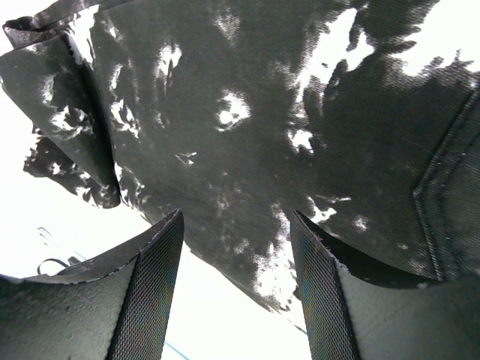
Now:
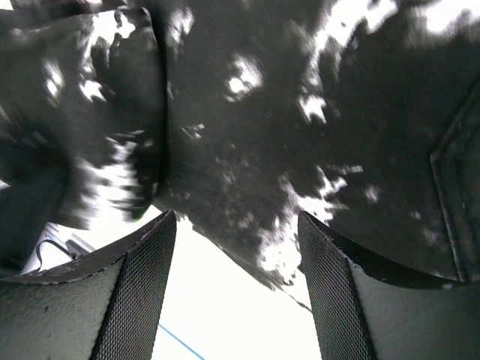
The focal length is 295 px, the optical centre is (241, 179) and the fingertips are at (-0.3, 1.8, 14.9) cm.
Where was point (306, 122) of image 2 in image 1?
[294, 153]
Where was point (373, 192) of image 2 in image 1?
[362, 221]
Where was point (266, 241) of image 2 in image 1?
[262, 267]
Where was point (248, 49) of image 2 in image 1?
[235, 84]
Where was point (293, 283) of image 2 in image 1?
[289, 308]
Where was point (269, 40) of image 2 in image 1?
[255, 76]
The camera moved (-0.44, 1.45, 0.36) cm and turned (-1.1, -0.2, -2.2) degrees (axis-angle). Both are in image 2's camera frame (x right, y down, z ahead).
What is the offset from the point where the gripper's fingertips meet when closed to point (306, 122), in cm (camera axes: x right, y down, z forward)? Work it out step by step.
In image 1: (294, 153)
Lens distortion: small
Corrected for the turn = (294, 153) rotated by (1.1, 0.2, 2.2) degrees = (296, 149)
Shift in y = 149 − 122 = 27 px
Pixels from centre = 149 − 179 = -30 px
Depth = (focal length × move down − pixels from centre × move ahead) ÷ shift = (295 × 1.45 − (-30) × 0.36) ÷ 27 = (427.75 − (-10.8)) ÷ 27 = 438.55 ÷ 27 = 16.2 cm
Right of the camera = (x − centre x) × depth ÷ focal length = (306 − 241) × 16.2 ÷ 295 = 3.6 cm
Down from the camera = (y − centre y) × depth ÷ focal length = (122 − 179) × 16.2 ÷ 295 = -3.1 cm
From the fingertips = (right, down, depth) − fingertips = (3.6, -3.1, 16.2) − (-0.3, 1.8, 14.9) = (3.9, -4.9, 1.3) cm
Between the fingers? no
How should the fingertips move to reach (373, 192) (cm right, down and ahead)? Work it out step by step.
In image 1: (362, 221)
Lens distortion: small
Corrected for the turn = (362, 221) rotated by (1.1, 0.2, 2.2) degrees = (361, 220)
Shift in y = 220 − 192 = 28 px
Pixels from centre = 220 − 179 = 41 px
Depth = (focal length × move down − pixels from centre × move ahead) ÷ shift = (295 × 1.45 − 41 × 0.36) ÷ 28 = (427.75 − 14.76) ÷ 28 = 412.99 ÷ 28 = 14.7 cm
Right of the camera = (x − centre x) × depth ÷ focal length = (373 − 241) × 14.7 ÷ 295 = 6.6 cm
Down from the camera = (y − centre y) × depth ÷ focal length = (192 − 179) × 14.7 ÷ 295 = 0.6 cm
From the fingertips = (right, down, depth) − fingertips = (6.6, 0.6, 14.7) − (-0.3, 1.8, 14.9) = (6.9, -1.2, -0.2) cm
Between the fingers? no
